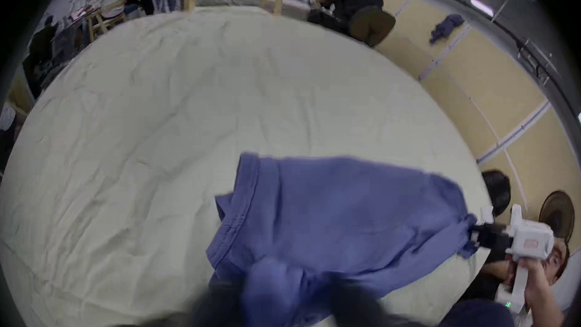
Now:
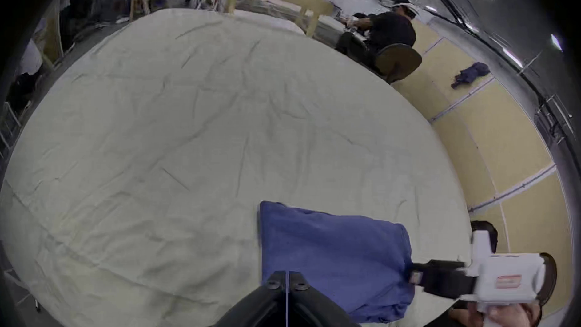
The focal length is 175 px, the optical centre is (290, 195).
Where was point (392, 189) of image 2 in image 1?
[407, 141]
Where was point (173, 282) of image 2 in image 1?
[175, 305]
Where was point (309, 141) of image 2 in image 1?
[309, 98]
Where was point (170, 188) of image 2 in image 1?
[149, 179]
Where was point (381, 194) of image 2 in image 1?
[399, 146]
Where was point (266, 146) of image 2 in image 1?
[261, 108]
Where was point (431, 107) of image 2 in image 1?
[415, 65]
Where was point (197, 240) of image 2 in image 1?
[195, 237]
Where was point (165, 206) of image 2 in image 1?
[145, 203]
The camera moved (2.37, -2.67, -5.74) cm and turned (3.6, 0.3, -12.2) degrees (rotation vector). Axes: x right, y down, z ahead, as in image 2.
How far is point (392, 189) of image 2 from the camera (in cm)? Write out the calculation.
Match in image 1: (407, 141)
Lens distortion: too large to triangulate
Depth ≈ 37.8 cm
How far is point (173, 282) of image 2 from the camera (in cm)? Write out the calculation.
Match in image 1: (175, 305)
Lens distortion: too large to triangulate
Depth ≈ 15.4 cm
